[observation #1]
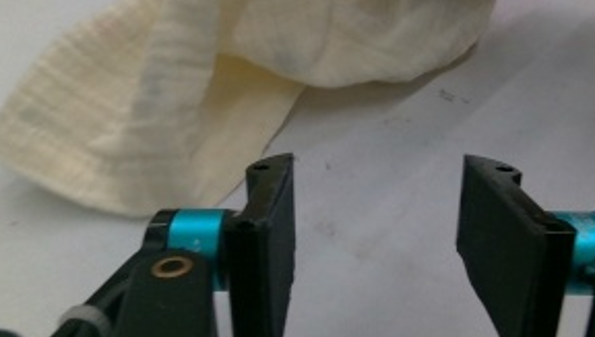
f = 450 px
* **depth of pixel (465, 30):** 24 centimetres.
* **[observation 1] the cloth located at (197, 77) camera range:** 19 centimetres.
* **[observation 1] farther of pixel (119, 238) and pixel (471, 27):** Pixel (471, 27).
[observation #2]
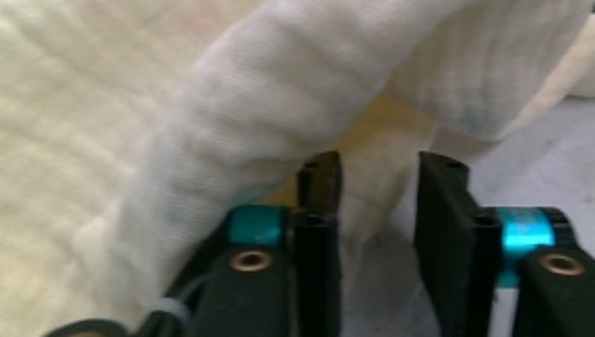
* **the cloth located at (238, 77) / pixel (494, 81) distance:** 6 centimetres.
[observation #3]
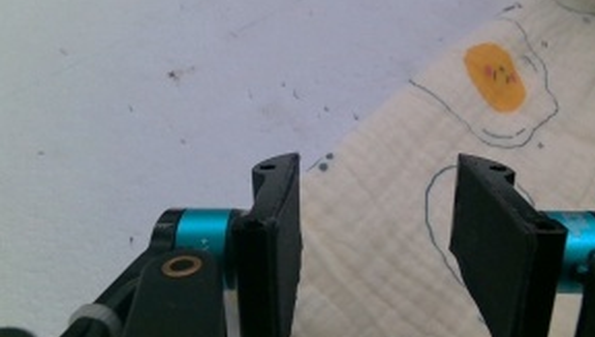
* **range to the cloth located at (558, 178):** 18 centimetres.
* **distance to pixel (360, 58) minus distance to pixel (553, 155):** 4 centimetres.
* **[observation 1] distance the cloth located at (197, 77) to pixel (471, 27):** 15 centimetres.
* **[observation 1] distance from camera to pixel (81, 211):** 19 centimetres.
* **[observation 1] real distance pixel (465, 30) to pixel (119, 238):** 20 centimetres.
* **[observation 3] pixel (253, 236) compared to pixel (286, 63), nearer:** Pixel (253, 236).
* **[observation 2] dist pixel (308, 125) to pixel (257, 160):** 1 centimetre.
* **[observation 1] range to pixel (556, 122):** 20 centimetres.
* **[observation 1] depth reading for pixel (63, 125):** 20 centimetres.
